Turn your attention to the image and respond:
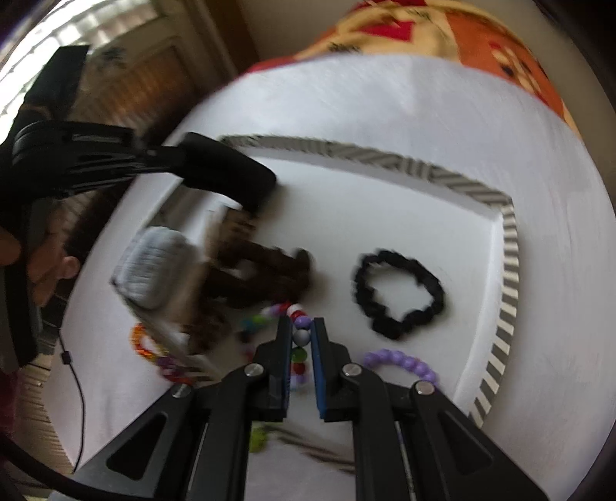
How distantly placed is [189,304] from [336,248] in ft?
0.392

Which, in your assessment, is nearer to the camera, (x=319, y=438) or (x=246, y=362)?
(x=319, y=438)

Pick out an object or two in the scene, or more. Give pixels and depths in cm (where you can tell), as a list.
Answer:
- tray floor [385, 216]: 19.1 cm
- multicoloured bead bracelet [299, 317]
- purple bead bracelet [400, 362]
- orange bead bracelet [143, 343]
- brown scrunchie [254, 273]: 17.5 cm
- black scrunchie [400, 293]: 15.9 cm

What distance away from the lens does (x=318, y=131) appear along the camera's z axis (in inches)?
9.50

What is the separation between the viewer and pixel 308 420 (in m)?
0.133

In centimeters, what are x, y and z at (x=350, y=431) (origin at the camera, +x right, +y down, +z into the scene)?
(3.4, 11.0, 12.3)

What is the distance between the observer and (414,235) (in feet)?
0.581

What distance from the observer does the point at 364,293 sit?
0.515 ft

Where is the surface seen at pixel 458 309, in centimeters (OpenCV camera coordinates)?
(11.8, 3.4, 14.2)

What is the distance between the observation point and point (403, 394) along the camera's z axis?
0.066 m

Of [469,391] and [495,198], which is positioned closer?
[469,391]

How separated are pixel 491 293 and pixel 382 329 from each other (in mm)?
96

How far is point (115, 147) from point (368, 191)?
20.8 centimetres

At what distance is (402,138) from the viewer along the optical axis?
20.9 centimetres

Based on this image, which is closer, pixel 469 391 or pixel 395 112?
pixel 469 391

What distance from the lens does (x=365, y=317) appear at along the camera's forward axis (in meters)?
0.158

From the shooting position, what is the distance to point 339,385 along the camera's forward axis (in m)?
0.075

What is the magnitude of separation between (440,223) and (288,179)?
15.6 cm
